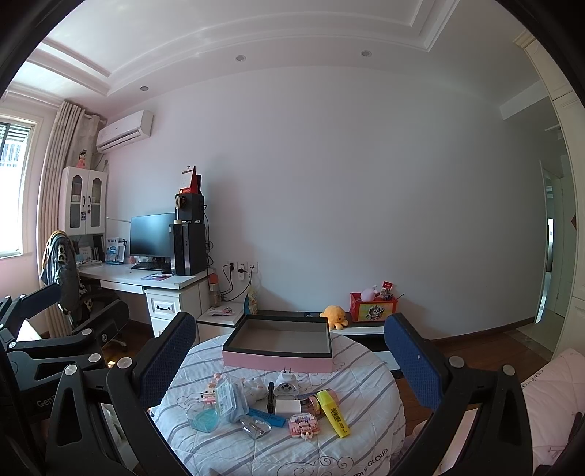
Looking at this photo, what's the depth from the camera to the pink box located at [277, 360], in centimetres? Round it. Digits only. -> 51
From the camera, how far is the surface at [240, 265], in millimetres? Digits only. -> 1780
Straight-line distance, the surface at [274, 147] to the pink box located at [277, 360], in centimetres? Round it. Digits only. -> 161
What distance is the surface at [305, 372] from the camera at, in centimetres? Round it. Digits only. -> 51
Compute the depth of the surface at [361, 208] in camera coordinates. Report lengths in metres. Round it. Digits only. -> 1.65
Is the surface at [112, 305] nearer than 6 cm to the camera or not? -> nope
